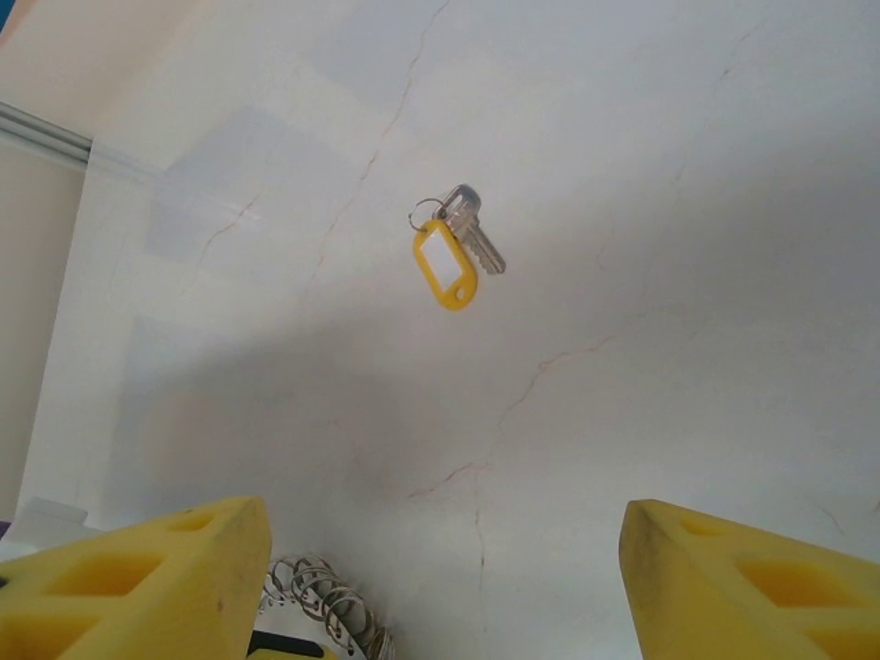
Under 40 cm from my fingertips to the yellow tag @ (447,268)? Yes
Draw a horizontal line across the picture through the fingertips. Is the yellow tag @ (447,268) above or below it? Above
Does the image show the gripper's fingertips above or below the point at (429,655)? Above
